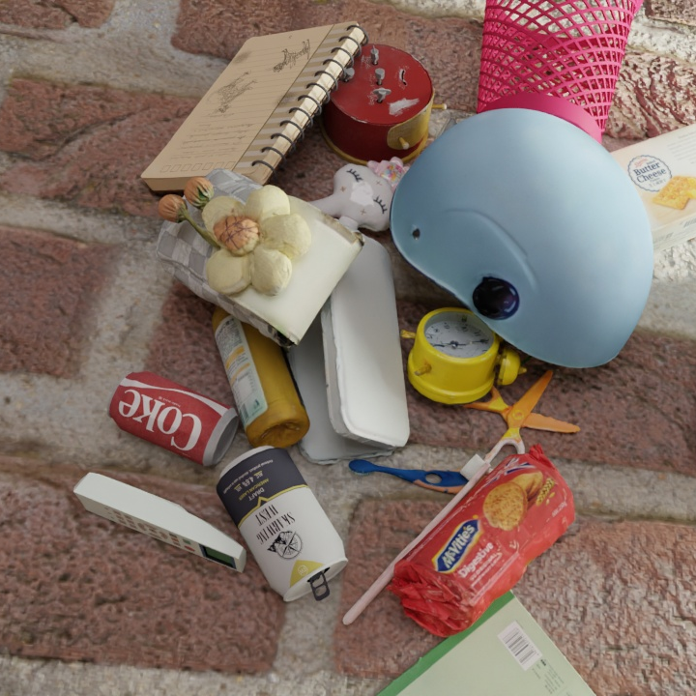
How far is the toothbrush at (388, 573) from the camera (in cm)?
74.5
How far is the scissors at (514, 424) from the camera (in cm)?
81.8
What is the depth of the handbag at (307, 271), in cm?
73.0
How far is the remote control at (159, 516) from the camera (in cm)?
70.5
